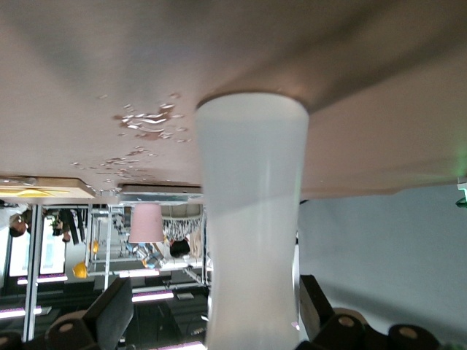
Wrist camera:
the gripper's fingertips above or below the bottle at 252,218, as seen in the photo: below
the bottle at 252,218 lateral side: right
